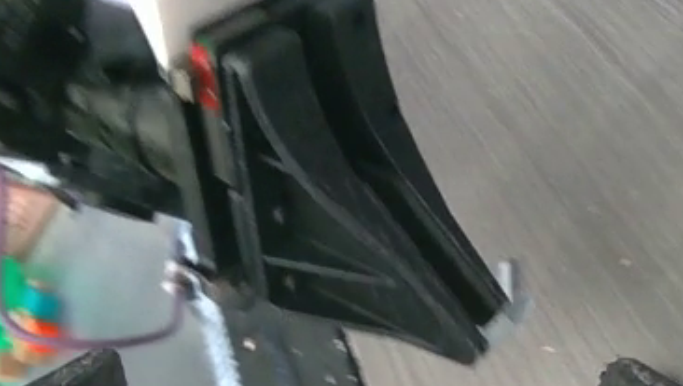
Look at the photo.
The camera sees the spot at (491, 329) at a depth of 0.26 m.
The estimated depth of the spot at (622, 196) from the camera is 0.38 m.
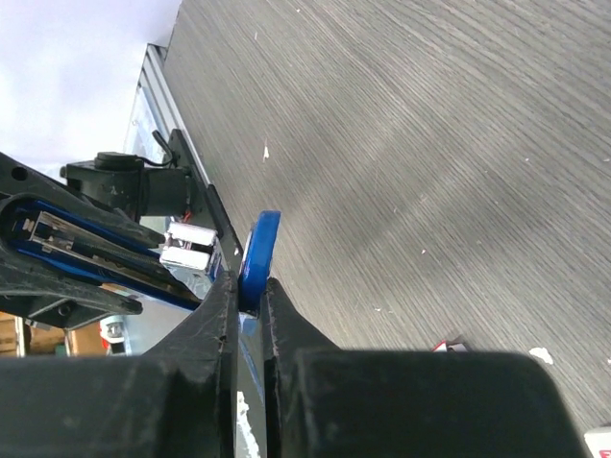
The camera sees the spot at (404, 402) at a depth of 0.03 m.
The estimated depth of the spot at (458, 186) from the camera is 0.25 m.
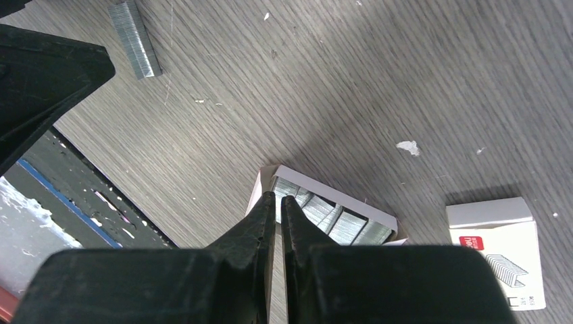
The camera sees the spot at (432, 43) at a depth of 0.11 m.
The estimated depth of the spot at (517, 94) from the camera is 0.11 m.
